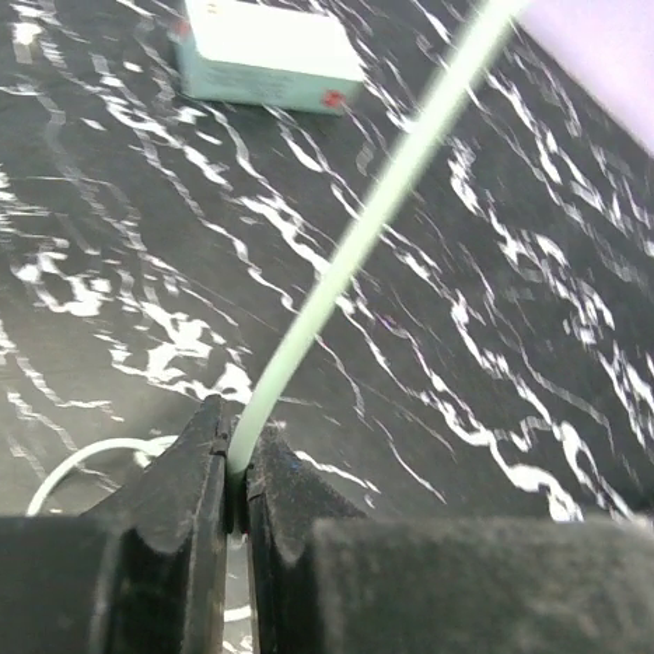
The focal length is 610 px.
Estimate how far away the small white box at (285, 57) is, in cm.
40.3
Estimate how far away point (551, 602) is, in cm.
3.1
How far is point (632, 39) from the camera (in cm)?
55.9
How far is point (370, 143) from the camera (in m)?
0.422
